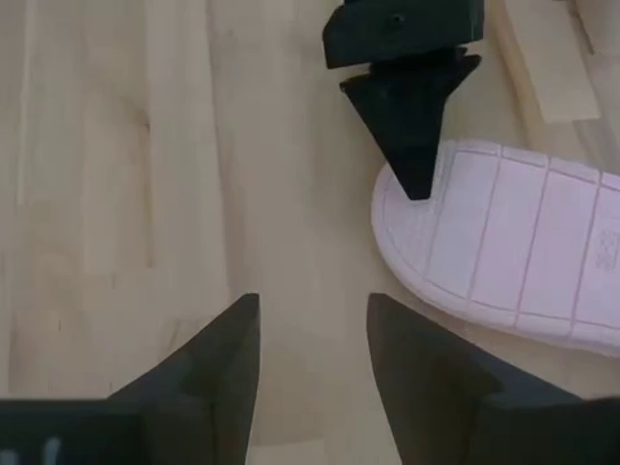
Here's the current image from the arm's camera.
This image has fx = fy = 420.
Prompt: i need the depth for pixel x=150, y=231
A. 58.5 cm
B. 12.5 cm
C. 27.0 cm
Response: C.

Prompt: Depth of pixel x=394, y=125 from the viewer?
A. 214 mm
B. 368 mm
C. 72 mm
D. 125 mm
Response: A.

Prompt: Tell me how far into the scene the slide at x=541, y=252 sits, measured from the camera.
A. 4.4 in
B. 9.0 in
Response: B.

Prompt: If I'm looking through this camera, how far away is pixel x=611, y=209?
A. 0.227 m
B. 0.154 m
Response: A.

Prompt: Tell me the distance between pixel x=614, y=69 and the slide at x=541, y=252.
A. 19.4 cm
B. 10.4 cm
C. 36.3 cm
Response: A.

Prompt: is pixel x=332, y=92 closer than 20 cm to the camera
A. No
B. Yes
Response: A.

